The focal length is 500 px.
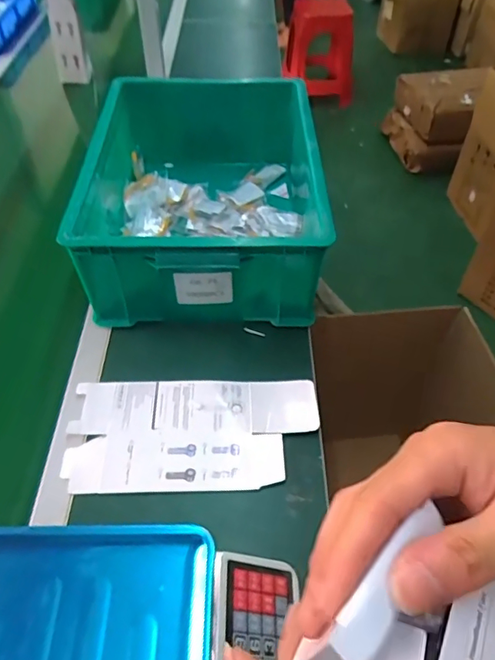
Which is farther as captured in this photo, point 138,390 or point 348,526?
point 138,390

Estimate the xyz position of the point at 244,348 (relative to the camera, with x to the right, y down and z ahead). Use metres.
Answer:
(-0.005, 0.028, 0.788)

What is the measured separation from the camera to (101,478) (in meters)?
0.601

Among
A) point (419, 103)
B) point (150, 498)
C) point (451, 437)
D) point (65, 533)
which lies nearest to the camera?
point (451, 437)

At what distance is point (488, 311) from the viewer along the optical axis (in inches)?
72.12

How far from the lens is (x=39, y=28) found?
1703mm

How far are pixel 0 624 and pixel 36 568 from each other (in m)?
0.047

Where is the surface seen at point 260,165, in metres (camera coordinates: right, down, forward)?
(0.027, -0.351, 1.063)

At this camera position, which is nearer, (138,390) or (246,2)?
(138,390)

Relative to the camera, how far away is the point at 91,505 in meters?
0.587

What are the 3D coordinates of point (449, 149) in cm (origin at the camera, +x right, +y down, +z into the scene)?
(96.1, -85.8, 238.1)

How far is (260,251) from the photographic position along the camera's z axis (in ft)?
2.099

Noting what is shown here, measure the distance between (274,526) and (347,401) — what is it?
2.753ft

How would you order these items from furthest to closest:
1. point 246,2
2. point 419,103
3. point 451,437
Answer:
point 419,103, point 246,2, point 451,437

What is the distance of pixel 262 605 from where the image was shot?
1.541 feet

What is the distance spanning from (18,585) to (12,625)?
29mm

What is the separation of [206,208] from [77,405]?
428 mm

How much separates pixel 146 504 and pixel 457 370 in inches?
38.08

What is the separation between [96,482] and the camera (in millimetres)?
598

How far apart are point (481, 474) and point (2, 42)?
1.861m

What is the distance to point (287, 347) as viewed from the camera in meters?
0.787

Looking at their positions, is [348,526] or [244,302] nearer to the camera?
[348,526]

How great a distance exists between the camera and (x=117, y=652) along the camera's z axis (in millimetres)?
411
